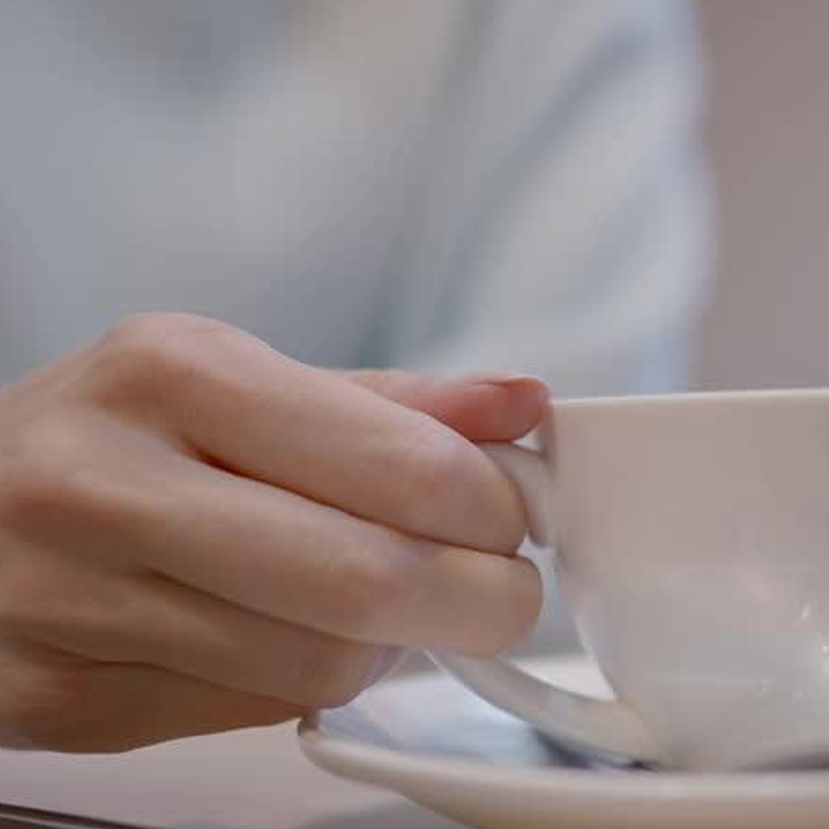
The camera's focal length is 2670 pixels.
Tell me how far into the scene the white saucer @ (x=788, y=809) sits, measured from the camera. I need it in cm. It's 37.5 cm away.
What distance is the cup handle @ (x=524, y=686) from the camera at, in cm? I'd say 46.6 cm.
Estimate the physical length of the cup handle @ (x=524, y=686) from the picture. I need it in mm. It's 56 mm long.
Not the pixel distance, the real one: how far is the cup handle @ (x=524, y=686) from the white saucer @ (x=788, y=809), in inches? Just about 4.0 in.
